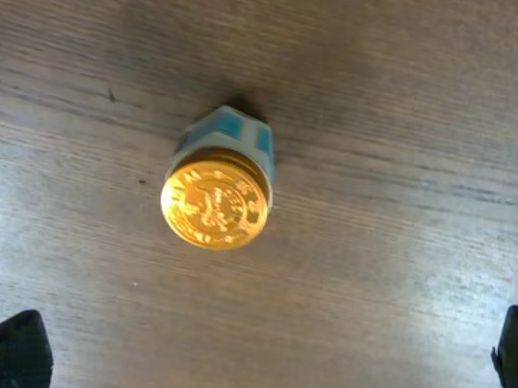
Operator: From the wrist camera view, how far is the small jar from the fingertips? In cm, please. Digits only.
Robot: 7.9
